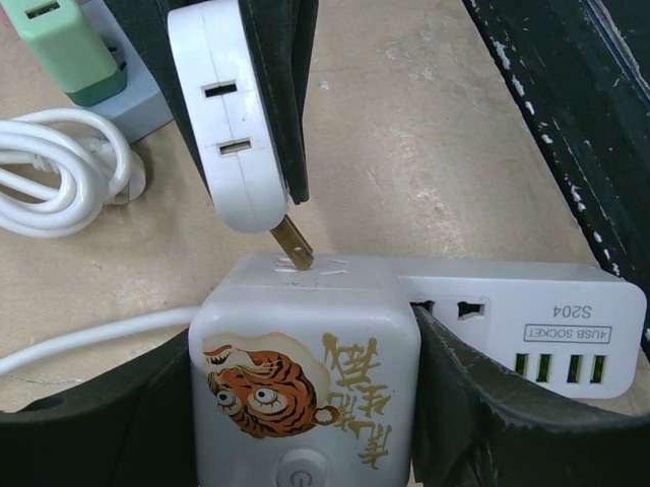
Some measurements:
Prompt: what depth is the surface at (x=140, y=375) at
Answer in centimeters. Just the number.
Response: 9.0

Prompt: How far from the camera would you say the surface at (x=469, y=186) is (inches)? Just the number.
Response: 8.8

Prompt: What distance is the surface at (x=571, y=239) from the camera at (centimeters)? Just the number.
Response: 21.4

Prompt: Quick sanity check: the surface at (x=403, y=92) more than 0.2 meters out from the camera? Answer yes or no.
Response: Yes.

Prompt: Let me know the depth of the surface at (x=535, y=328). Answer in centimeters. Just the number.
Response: 16.3

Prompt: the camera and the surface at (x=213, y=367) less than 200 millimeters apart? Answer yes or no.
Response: Yes.

